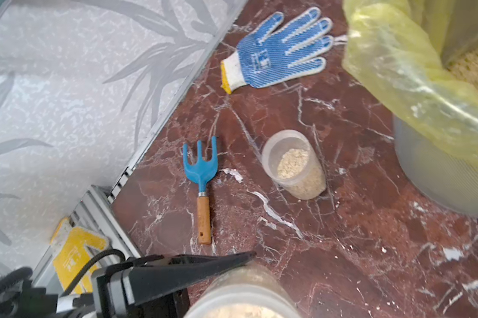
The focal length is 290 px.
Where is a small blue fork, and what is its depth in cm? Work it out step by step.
Location: (200, 171)
Edge pixels: (198, 140), (206, 244)
Span in the image = sqrt((206 - 198)^2 + (244 - 140)^2) = 104 px
Actual span ≈ 18.4 cm
Depth = focal length * actual span / span in the image = 290 * 18.4 / 104 = 51.3 cm
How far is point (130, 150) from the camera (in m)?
0.72
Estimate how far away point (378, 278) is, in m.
0.40
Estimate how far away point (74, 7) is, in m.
0.49
